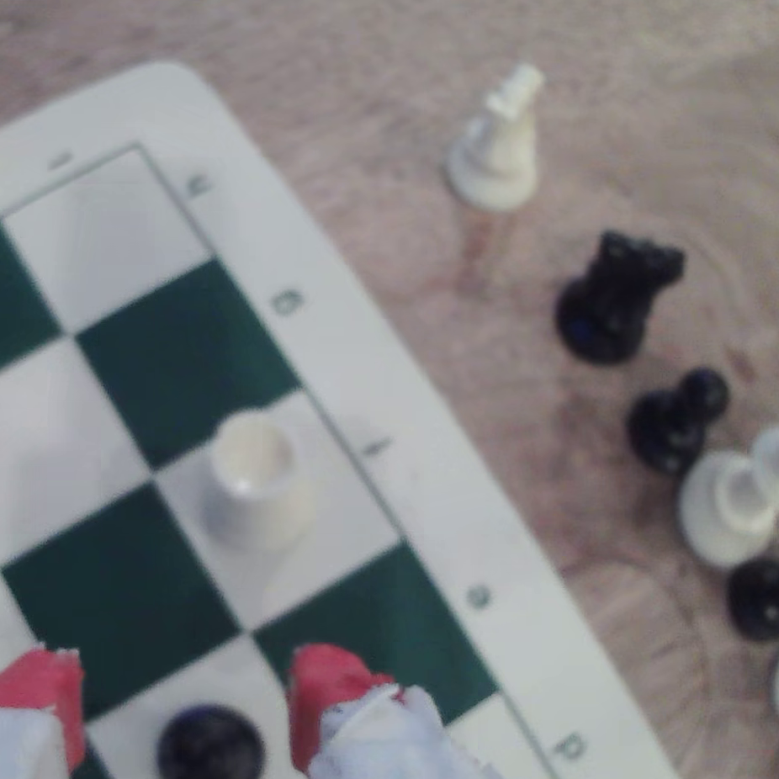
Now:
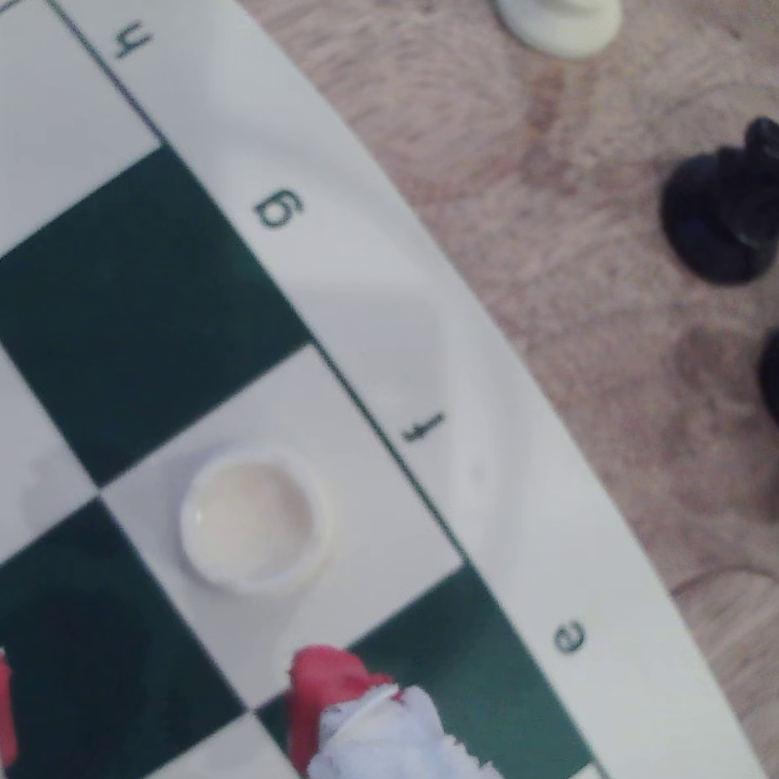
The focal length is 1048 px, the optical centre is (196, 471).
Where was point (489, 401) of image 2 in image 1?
[423, 433]
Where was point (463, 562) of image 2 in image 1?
[401, 538]
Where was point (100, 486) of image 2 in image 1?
[154, 472]
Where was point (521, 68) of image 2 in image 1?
[461, 219]
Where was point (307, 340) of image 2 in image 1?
[300, 386]
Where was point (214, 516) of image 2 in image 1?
[233, 451]
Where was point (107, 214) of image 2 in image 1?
[173, 298]
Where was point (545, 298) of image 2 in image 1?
[466, 370]
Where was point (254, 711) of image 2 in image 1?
[250, 632]
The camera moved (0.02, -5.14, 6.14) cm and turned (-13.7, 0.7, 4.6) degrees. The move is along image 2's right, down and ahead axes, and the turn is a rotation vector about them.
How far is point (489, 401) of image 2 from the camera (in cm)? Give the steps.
In image 1: (423, 433)
Lens distortion: too large to triangulate
Depth: about 14.2 cm
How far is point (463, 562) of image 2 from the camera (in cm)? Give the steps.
In image 1: (401, 538)
Lens distortion: too large to triangulate
Depth: about 14.1 cm
